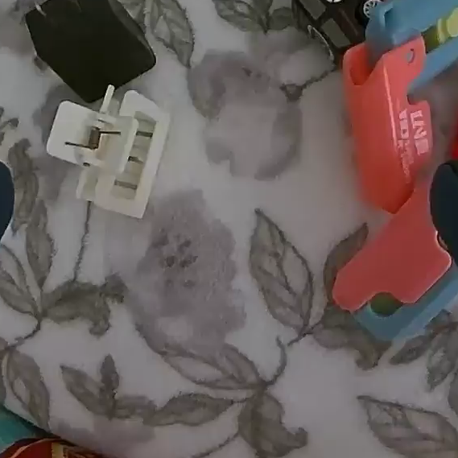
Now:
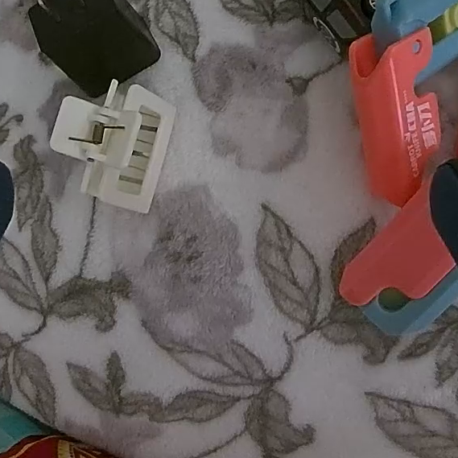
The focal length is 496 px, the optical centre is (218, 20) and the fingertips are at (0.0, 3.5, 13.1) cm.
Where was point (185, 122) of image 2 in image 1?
[180, 128]
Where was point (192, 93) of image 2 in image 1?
[187, 100]
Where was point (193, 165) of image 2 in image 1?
[187, 170]
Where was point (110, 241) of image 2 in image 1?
[104, 245]
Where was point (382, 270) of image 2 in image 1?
[375, 275]
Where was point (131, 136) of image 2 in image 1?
[127, 141]
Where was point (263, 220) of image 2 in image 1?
[257, 225]
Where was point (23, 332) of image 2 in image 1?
[17, 336]
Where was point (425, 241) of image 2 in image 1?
[419, 246]
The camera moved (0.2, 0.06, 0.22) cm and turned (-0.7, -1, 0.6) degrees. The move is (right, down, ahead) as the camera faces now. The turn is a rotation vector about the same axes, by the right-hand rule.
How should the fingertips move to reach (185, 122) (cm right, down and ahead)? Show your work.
Match in image 1: (180, 128)
Lens distortion: small
Without the rotation = (180, 128) rotated by (0.7, 1, -0.6) degrees = (190, 122)
Shift in x = 190 - 185 = 5 px, too small to triangulate
Depth by eye ≈ 22.4 cm
Right of the camera = (x - centre x) × depth / focal length = (185 - 218) × 22.4 / 496 = -1.5 cm
Down from the camera = (y - centre y) × depth / focal length = (122 - 20) × 22.4 / 496 = 4.6 cm
From the fingertips = (right, down, depth) - fingertips = (-1.5, 4.6, 22.4) - (0.0, 3.5, 13.1) = (-1.5, 1.1, 9.3) cm
Between the fingers? no
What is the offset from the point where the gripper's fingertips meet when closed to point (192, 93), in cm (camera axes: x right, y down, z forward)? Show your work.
Match in image 1: (187, 100)
Lens distortion: small
Without the rotation = (187, 100) rotated by (0.7, 1, -0.6) degrees = (197, 94)
Shift in x = 197 - 192 = 5 px, too small to triangulate
Depth by eye ≈ 22.9 cm
Right of the camera = (x - centre x) × depth / focal length = (192 - 218) × 22.9 / 496 = -1.2 cm
Down from the camera = (y - centre y) × depth / focal length = (93 - 20) × 22.9 / 496 = 3.4 cm
From the fingertips = (right, down, depth) - fingertips = (-1.2, 3.4, 22.9) - (0.0, 3.5, 13.1) = (-1.2, -0.1, 9.8) cm
Between the fingers? no
